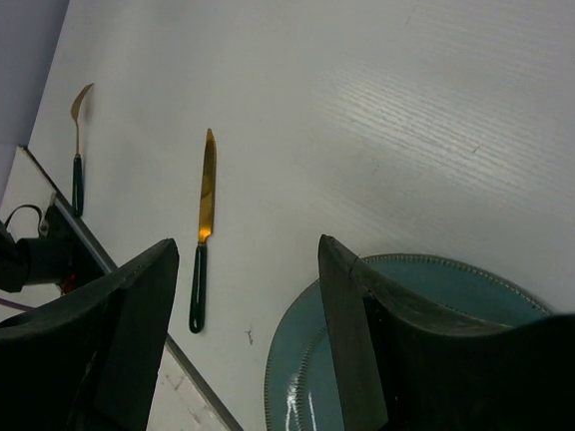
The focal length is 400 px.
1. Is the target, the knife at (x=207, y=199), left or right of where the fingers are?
left
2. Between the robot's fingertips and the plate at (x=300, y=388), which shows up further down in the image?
the plate at (x=300, y=388)
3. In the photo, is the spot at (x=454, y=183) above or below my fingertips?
above
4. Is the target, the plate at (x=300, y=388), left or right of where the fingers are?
right
